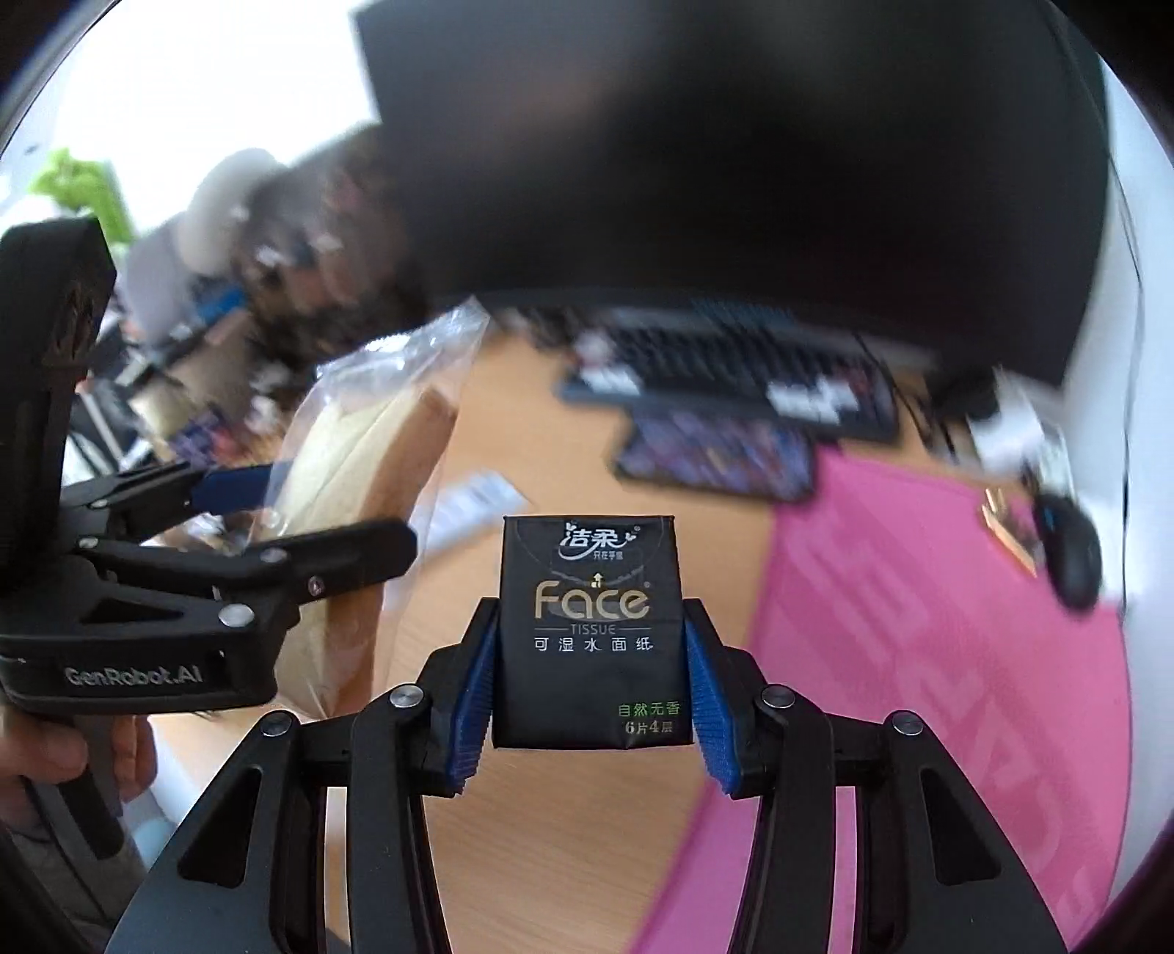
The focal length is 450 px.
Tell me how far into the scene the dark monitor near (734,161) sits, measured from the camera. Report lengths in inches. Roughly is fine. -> 8in.
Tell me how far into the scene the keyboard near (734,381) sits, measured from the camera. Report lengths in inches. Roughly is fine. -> 14in.
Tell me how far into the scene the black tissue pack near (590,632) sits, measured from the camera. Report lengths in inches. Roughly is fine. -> 4in.
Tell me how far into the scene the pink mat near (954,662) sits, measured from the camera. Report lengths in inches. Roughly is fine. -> 7in.
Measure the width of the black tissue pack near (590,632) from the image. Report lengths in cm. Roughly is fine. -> 5cm.
